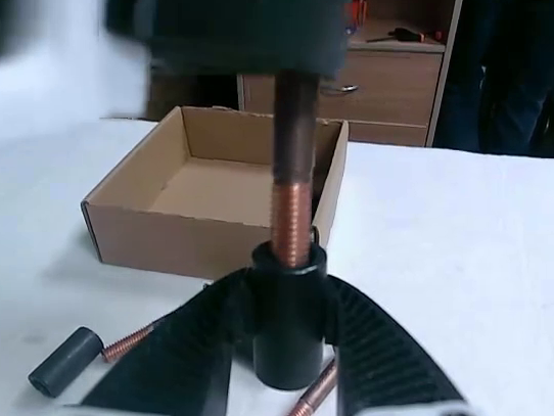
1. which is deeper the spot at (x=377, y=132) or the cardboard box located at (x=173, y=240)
spot at (x=377, y=132)
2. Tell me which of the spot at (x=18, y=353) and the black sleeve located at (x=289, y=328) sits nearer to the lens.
black sleeve located at (x=289, y=328)
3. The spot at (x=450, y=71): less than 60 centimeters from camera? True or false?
False.
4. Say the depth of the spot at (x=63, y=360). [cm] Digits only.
23.6
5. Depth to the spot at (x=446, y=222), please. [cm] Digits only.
35.1
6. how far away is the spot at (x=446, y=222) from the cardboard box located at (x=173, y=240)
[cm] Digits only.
20.5
